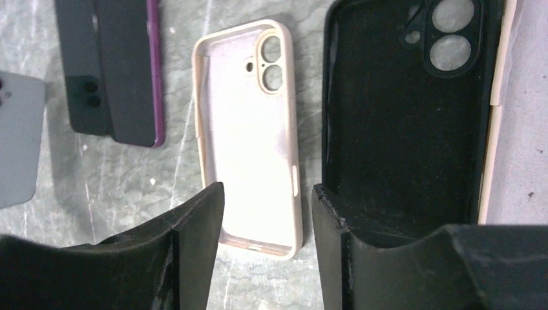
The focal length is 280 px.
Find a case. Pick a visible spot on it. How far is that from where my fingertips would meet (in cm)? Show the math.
Where the fingertips would meet: pixel (268, 189), depth ≈ 14.9 cm
Case: pixel (246, 126), depth ≈ 19.5 cm
Ahead = object depth − fingertip depth = 19.5 − 14.9 = 4.6 cm
Right of the fingertips ≈ -1.7 cm
Down from the fingertips ≈ -3.8 cm
Straight-line distance = √(ahead² + right² + down²) = √(4.6² + (-1.7)² + (-3.8)²) = 6.2 cm
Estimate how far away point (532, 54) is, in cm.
11.8
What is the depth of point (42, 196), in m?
0.373
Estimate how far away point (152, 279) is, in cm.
6.1
